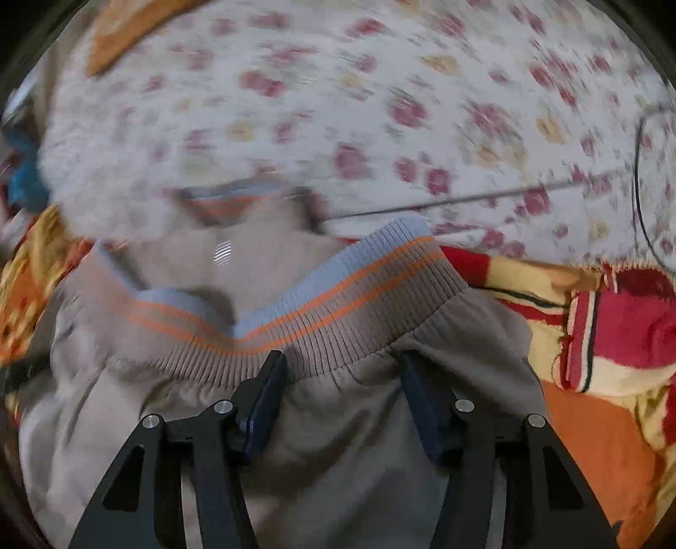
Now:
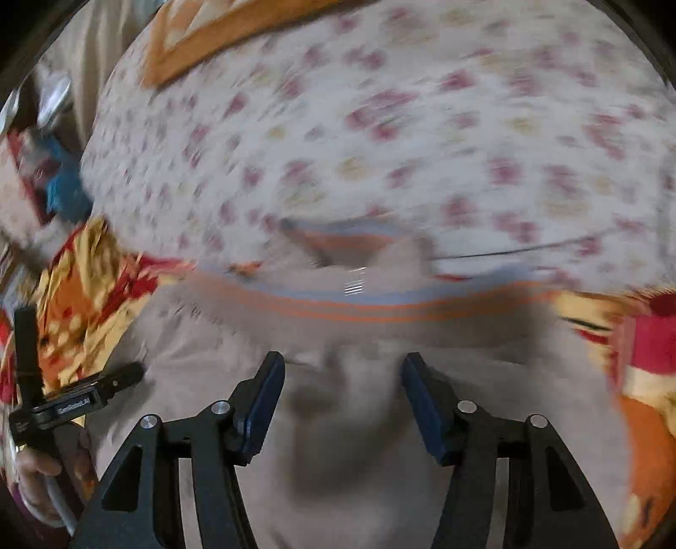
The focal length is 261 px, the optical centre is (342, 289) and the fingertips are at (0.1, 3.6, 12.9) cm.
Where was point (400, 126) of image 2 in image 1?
[294, 79]
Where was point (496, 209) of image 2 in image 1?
[397, 158]
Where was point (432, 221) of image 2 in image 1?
[322, 176]
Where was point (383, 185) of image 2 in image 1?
[272, 141]
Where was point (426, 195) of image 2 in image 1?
[317, 147]
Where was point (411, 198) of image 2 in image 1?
[300, 152]
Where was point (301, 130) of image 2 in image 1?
[202, 98]
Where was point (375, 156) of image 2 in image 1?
[267, 112]
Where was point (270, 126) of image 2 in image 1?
[178, 99]
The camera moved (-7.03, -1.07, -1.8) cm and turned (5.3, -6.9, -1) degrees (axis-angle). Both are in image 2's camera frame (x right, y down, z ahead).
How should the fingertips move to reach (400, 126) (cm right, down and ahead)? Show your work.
Match in image 1: (294, 79)
Lens distortion: too large to triangulate
Depth by eye ≈ 19.9 cm
Right of the camera ≈ 5.3 cm
Down from the camera ≈ -14.8 cm
From the fingertips = (right, down, depth) − fingertips = (5.3, -14.8, 19.9) − (0.1, 3.6, 12.9) = (5.2, -18.4, 7.0) cm
Between the fingers? no
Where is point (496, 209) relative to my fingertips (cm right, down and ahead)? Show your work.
Match in image 1: (397, 158)
Lens distortion: too large to triangulate
Depth by eye ≈ 18.9 cm
Right of the camera ≈ 13.3 cm
Down from the camera ≈ -6.9 cm
From the fingertips = (right, down, depth) − fingertips = (13.3, -6.9, 18.9) − (0.1, 3.6, 12.9) = (13.2, -10.5, 6.0) cm
Between the fingers? no
